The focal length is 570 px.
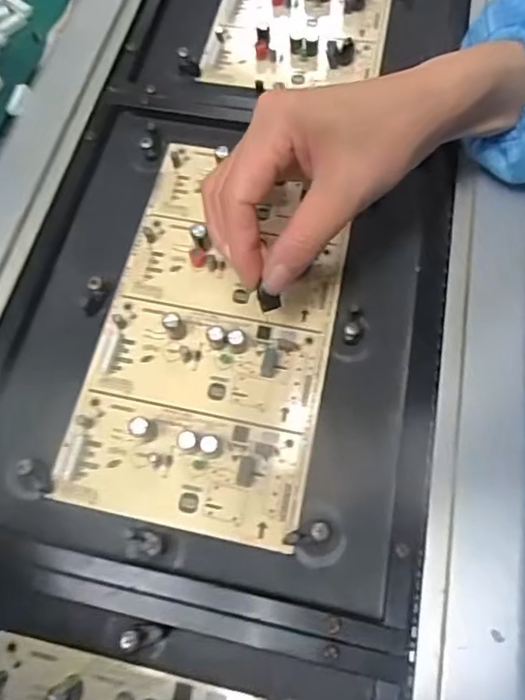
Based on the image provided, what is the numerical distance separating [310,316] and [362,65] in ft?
0.64

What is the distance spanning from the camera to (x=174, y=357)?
1.042 feet

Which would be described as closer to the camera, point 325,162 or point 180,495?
point 325,162

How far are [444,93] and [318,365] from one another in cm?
15.1

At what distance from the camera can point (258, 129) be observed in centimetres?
24.1

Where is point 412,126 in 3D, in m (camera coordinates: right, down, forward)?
(0.068, -0.101, 0.246)

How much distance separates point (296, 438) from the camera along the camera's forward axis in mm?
301

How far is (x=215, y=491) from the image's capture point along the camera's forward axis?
0.967 ft

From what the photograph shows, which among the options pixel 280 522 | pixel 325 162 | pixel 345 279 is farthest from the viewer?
pixel 345 279

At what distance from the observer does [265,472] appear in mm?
297

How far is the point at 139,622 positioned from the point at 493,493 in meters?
0.18

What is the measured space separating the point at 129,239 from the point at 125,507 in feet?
0.52

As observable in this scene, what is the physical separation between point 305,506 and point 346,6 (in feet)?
1.14

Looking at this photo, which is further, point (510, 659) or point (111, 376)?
point (111, 376)

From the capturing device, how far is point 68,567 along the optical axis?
27.8cm

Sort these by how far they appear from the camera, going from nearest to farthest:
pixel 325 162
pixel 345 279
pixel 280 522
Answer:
pixel 325 162 → pixel 280 522 → pixel 345 279

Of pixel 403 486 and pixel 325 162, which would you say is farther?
pixel 403 486

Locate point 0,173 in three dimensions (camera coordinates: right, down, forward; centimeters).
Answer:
(-17.0, -11.5, 36.0)

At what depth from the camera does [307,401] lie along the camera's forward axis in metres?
0.31

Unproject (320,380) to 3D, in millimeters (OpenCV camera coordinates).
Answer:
(32, 15, 311)

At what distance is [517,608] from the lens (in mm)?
263

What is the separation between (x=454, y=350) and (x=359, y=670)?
0.527 ft

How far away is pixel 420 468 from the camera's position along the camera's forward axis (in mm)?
297
